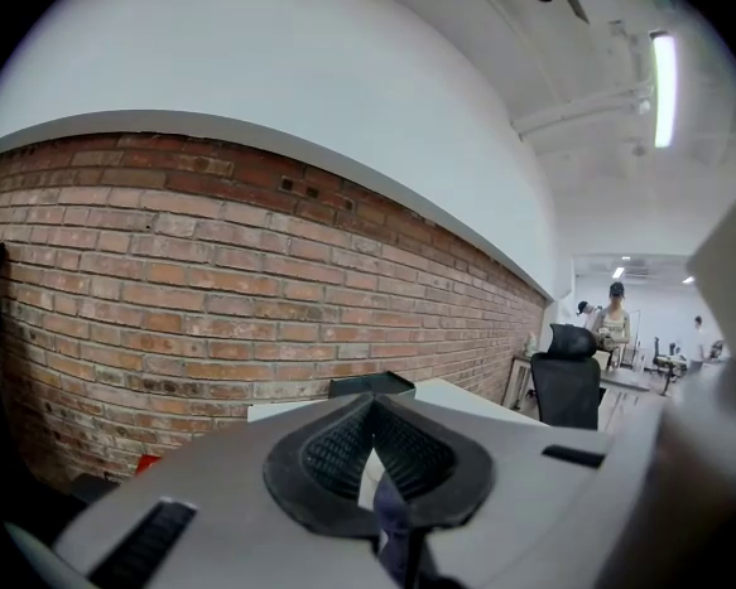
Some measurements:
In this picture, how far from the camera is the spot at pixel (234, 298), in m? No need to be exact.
0.43 metres.
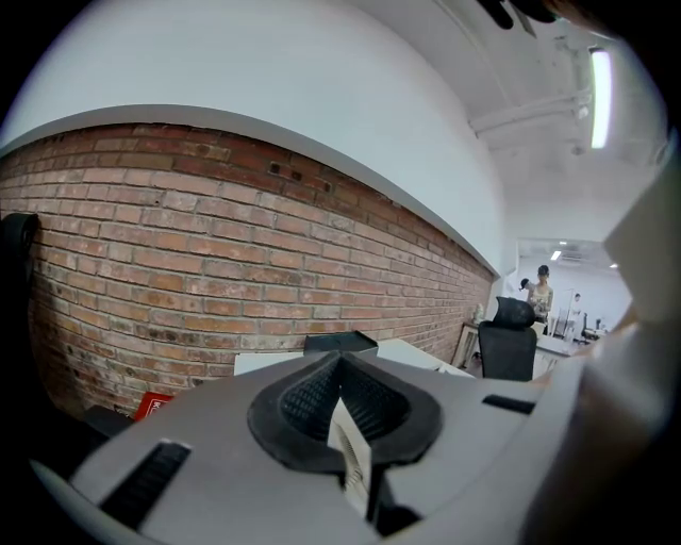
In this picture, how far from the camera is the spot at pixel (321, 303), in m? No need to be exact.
0.60 metres.
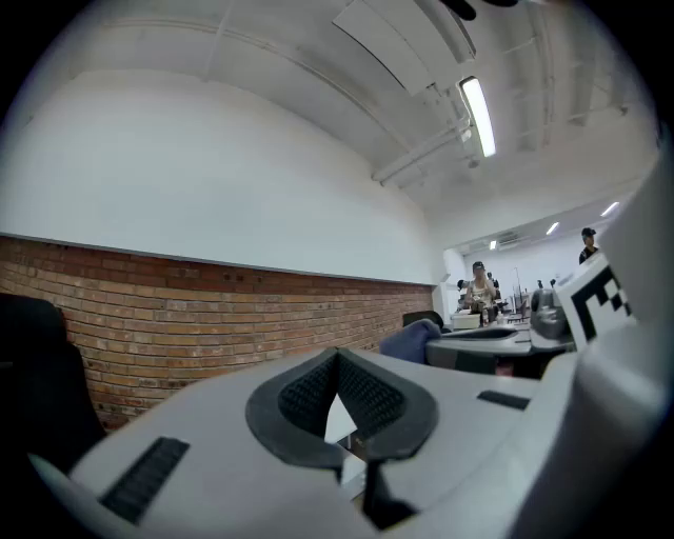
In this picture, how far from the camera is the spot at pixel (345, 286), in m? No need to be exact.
1.38 metres.
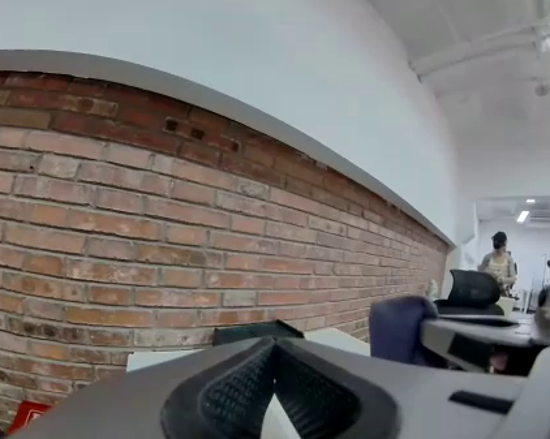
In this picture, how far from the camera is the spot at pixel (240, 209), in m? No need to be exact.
0.60 metres.
